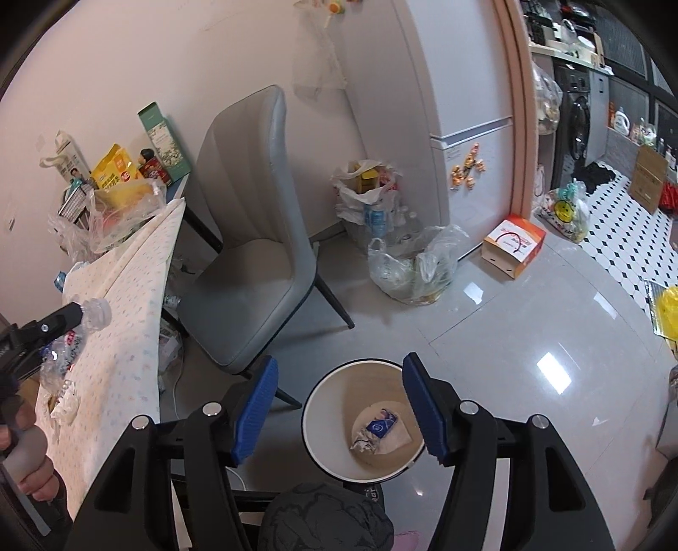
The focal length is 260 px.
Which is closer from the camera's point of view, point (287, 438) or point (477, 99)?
point (477, 99)

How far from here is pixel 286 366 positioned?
1.006 m

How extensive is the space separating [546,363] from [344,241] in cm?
112.4

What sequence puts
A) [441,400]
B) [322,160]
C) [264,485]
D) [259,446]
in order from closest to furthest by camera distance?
[441,400] < [264,485] < [259,446] < [322,160]

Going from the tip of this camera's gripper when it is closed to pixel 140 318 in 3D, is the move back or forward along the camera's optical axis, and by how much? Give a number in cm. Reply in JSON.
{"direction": "forward", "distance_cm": 14.7}

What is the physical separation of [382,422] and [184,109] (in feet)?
4.194

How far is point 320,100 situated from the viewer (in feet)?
2.954

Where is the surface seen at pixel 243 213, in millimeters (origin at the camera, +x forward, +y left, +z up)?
(804, 321, 258)

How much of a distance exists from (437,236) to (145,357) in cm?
86.9

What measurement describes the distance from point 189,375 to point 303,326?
2.217 ft

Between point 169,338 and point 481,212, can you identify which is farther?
point 169,338

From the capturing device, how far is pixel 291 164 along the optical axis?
105.7 centimetres

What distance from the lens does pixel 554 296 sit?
0.805 metres

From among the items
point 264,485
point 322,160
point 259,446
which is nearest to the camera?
point 264,485

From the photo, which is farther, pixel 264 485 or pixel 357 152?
pixel 357 152

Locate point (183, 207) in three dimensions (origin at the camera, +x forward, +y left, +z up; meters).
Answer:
(0.531, 0.379, 0.204)

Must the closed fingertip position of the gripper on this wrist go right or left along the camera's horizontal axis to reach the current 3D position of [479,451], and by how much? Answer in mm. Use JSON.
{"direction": "right", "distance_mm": 35}

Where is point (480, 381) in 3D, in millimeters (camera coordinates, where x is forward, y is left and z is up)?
(748, -476, -304)

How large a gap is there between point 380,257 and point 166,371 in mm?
1302

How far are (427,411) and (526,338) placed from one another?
3.174ft

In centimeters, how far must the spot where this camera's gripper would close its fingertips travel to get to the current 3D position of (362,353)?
85.1

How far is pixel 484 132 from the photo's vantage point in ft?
2.207

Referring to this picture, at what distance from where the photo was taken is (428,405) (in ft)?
0.248

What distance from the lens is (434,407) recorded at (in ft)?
0.235

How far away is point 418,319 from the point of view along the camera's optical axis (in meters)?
0.967

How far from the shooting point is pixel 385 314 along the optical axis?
1030 mm

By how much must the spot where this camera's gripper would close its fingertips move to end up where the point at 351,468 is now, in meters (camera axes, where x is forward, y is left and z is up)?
(0.334, -0.027, -0.344)
